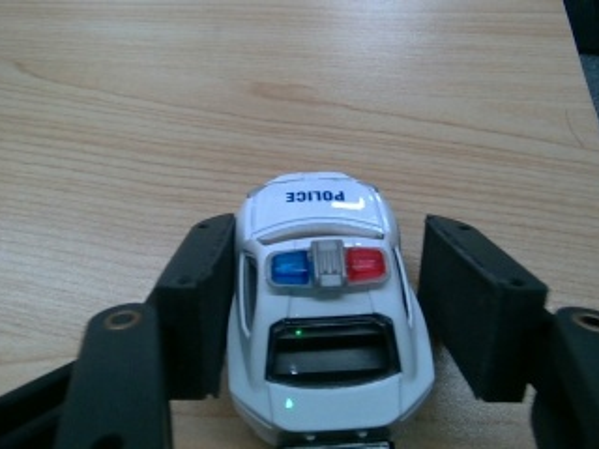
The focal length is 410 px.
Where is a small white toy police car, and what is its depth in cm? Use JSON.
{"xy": [330, 360], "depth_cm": 7.4}
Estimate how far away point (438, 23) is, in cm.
16.0
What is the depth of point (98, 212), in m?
0.123
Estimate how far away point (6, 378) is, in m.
0.101
